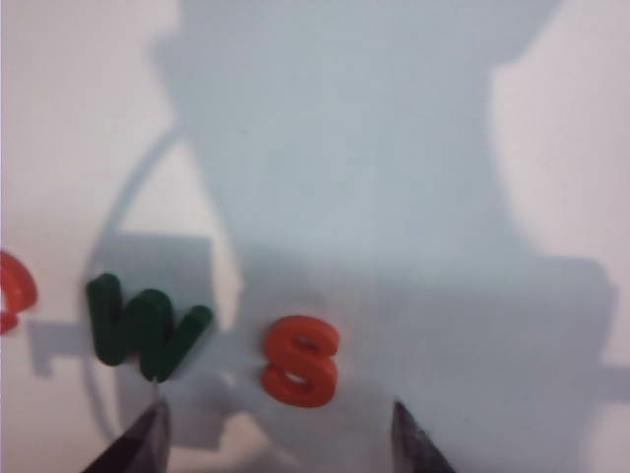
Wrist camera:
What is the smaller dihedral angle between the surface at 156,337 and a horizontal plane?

4 degrees

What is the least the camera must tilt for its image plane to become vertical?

74 degrees

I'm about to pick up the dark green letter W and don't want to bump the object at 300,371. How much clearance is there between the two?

1.6 cm

